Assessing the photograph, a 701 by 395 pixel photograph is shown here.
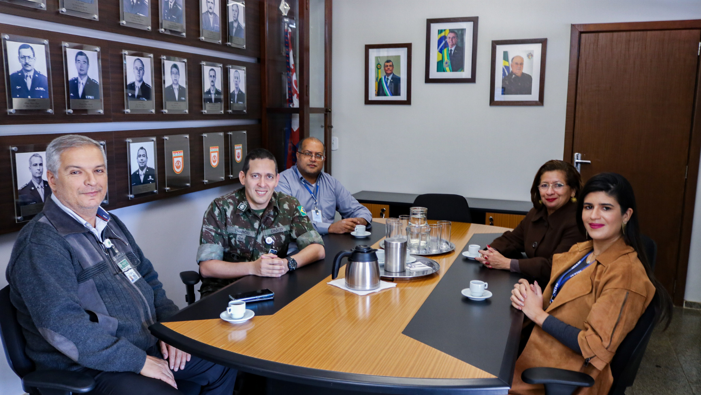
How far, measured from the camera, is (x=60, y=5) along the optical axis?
2.42 m

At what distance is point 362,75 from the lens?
15.2 ft

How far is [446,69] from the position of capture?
14.3 feet

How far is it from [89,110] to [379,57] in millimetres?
2643

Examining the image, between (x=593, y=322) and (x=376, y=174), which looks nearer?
(x=593, y=322)

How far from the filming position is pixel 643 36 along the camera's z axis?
3.89m

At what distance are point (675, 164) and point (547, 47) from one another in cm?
134

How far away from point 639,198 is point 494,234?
1855 millimetres

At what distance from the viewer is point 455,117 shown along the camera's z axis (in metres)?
4.43

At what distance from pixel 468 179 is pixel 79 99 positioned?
3.09 meters

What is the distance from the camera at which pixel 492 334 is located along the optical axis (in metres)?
1.59

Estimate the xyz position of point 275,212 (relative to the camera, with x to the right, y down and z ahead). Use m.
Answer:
(-0.37, 0.07, 2.54)

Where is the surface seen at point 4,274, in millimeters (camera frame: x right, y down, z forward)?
(-1585, 353, 2346)

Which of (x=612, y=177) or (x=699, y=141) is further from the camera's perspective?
(x=699, y=141)

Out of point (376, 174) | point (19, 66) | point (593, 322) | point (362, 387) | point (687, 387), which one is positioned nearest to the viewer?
point (362, 387)

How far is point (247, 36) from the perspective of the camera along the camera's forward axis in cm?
385

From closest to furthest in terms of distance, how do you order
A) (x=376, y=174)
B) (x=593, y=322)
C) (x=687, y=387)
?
(x=593, y=322)
(x=687, y=387)
(x=376, y=174)

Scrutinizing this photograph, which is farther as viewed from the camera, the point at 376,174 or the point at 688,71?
the point at 376,174

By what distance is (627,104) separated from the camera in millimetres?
4008

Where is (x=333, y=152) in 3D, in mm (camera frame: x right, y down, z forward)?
(-160, -428, 4867)

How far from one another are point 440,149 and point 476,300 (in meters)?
2.79

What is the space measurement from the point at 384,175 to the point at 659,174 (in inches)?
87.8

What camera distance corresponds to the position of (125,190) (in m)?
2.87
